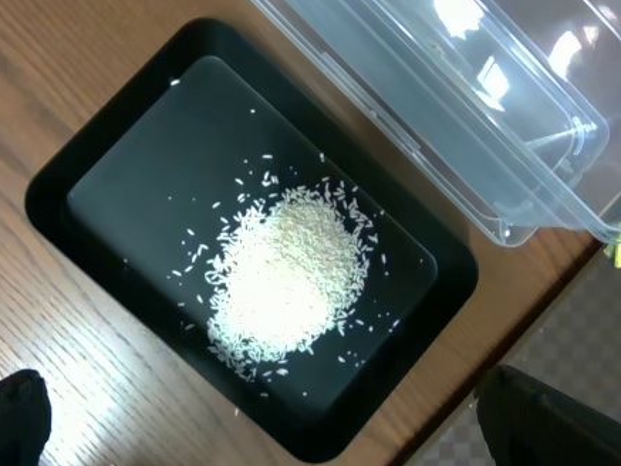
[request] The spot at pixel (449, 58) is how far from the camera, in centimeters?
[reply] Roughly 38.2cm.
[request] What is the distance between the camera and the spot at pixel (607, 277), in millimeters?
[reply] Roughly 405mm.
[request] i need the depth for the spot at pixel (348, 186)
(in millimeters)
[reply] Roughly 362mm.
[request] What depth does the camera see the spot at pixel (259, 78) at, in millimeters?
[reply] Roughly 348mm.
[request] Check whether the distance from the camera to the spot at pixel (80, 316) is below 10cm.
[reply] No.
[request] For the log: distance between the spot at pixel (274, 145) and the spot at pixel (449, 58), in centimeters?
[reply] Roughly 15.9cm.
